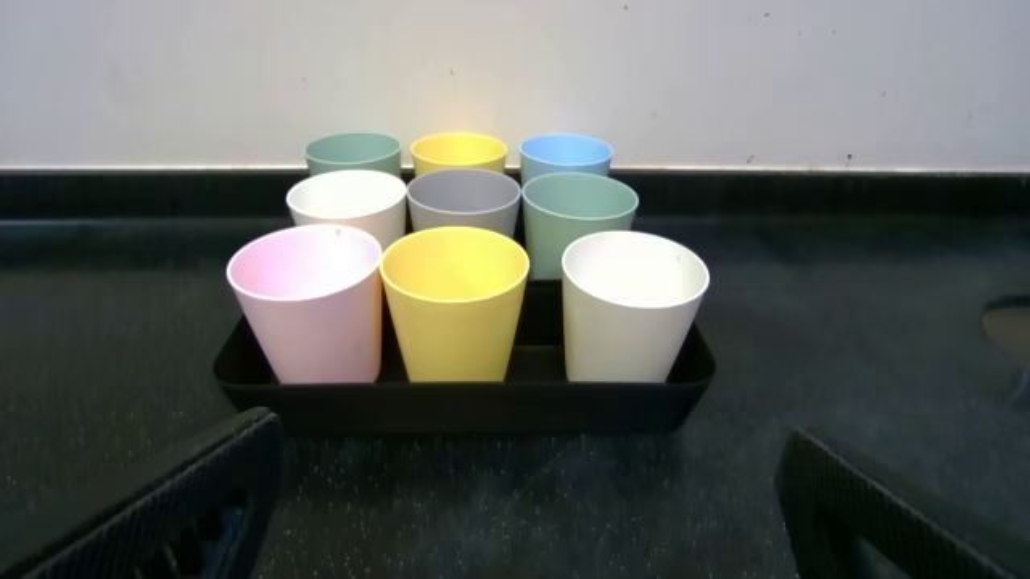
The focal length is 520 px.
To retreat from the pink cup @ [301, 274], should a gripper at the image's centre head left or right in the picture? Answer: right
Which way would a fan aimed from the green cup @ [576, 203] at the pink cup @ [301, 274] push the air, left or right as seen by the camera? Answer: left
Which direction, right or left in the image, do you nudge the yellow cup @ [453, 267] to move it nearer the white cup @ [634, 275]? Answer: right
